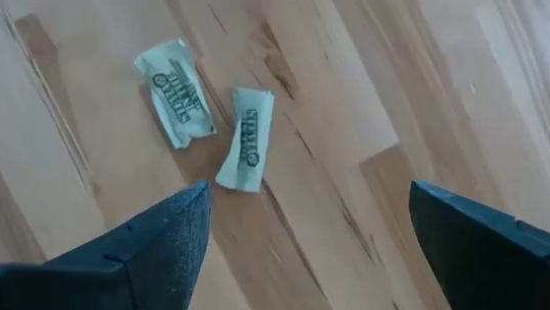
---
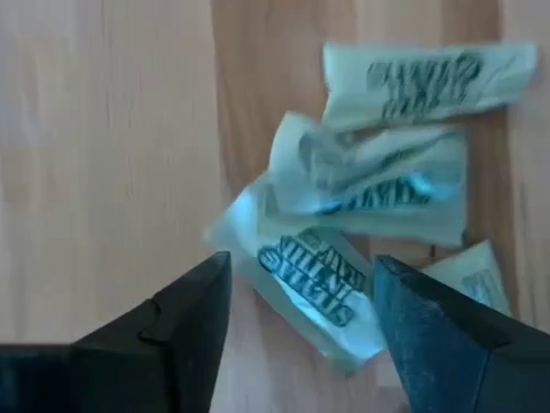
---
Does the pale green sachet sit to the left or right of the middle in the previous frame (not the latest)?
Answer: left
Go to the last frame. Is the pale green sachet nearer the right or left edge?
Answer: right
